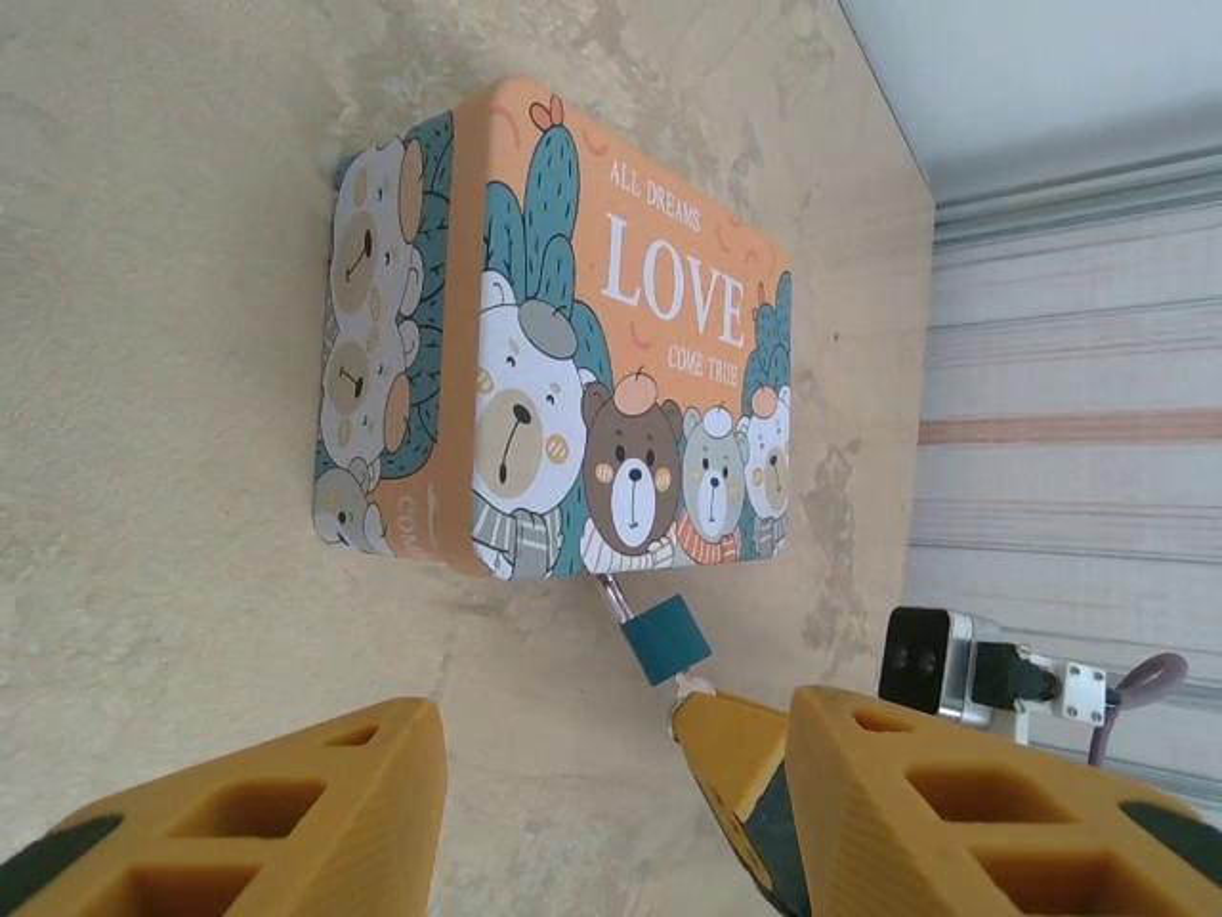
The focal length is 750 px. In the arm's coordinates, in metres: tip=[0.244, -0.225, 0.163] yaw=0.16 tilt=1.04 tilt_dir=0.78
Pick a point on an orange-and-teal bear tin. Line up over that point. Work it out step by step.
Orange-and-teal bear tin: at (558, 392)
Going straight down, the gripper lands at: (121, 616)
Offset right in the image ≈ 0.073 m
Offset up in the image ≈ 0.057 m
Image right, in the arm's axes = (cos(yaw), sin(yaw)) = (cos(0.16), sin(0.16)) = (0.987, 0.159)
Image up, in the arm's axes = (-sin(yaw), cos(yaw)) = (-0.159, 0.987)
Move = offset right × image right + offset up × image up = 0.073 × (0.987, 0.159) + 0.057 × (-0.159, 0.987) = (0.063, 0.068) m
Goal = tip + move = (0.244, -0.225) + (0.063, 0.068) = (0.307, -0.157) m
Distance to move = √(0.063² + 0.068²) = 0.093 m
Lined up before moving (within 0.02 m)? 0.093 ≥ 0.02, so no
